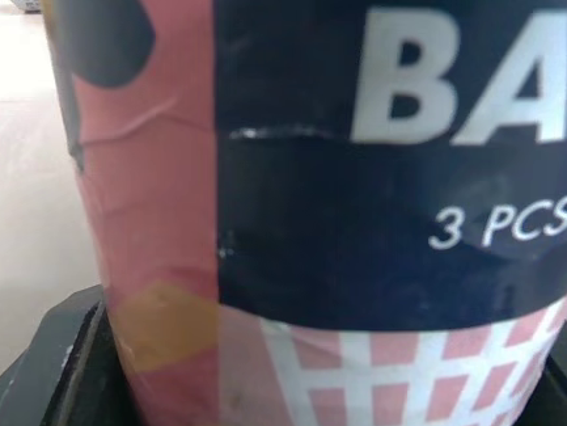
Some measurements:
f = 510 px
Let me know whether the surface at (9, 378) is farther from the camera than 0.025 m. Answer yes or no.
yes
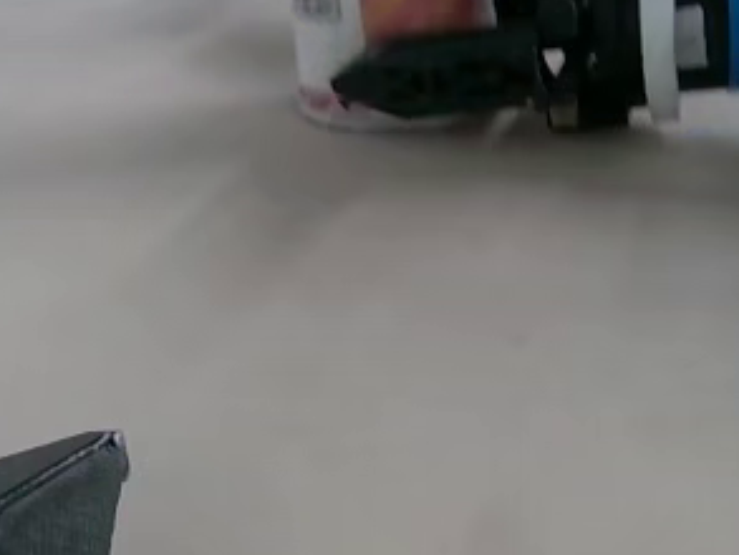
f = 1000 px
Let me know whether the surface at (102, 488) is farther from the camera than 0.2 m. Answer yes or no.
no
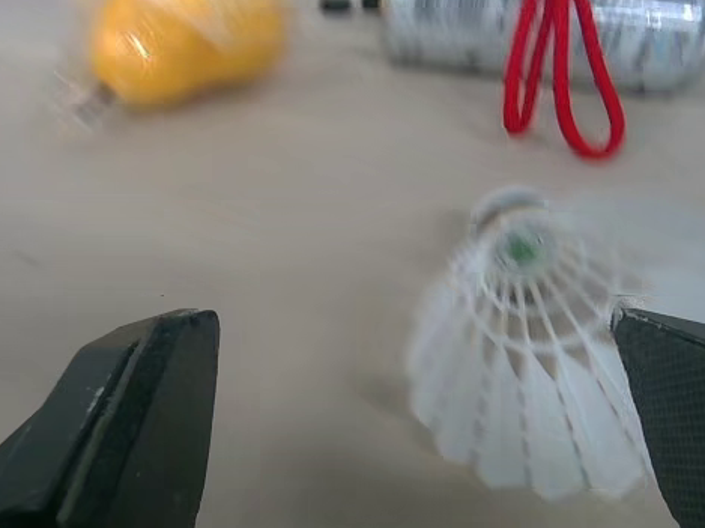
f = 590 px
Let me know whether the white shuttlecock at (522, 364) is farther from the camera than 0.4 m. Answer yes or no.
no
